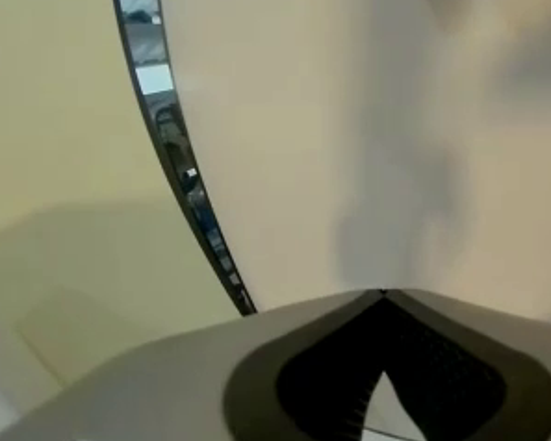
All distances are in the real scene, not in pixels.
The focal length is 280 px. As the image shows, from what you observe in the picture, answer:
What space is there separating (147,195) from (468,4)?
1.483 feet

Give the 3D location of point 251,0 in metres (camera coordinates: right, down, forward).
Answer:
(-0.041, -0.237, 0.258)

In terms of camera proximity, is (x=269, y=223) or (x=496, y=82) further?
(x=269, y=223)

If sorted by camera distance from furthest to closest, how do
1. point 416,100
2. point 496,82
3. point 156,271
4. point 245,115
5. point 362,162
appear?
point 156,271 → point 245,115 → point 362,162 → point 416,100 → point 496,82

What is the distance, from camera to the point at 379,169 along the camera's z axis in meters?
0.236

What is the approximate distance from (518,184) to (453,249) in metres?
0.082

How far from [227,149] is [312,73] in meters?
0.186

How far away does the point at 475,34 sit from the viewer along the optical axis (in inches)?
5.11

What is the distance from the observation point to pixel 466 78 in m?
0.149

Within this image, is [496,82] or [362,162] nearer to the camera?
[496,82]

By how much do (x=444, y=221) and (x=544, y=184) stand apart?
0.289 ft

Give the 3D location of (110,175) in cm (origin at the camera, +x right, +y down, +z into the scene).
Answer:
(-23.1, -5.4, 38.4)

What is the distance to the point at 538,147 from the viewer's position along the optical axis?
0.132 meters

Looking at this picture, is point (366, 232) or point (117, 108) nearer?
point (366, 232)

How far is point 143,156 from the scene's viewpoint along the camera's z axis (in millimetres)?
414

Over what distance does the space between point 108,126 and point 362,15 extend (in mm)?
356

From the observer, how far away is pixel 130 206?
40.9 cm

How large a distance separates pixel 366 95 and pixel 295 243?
0.214m

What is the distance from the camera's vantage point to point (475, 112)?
0.154 m

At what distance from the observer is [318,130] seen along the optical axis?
0.268m

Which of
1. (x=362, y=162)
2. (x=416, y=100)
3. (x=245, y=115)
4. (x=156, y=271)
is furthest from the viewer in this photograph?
(x=156, y=271)

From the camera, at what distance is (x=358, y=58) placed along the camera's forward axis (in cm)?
20.3

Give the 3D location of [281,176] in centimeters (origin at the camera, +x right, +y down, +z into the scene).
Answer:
(0.6, -5.2, 33.7)
